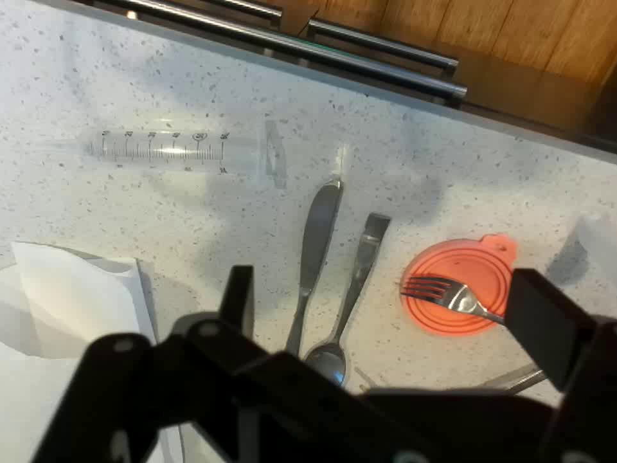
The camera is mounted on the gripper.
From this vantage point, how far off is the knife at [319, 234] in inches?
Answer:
15.0
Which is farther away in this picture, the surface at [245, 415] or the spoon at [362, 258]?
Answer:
spoon at [362, 258]
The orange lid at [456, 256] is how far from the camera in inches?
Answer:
14.8
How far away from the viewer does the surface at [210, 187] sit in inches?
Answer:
14.7
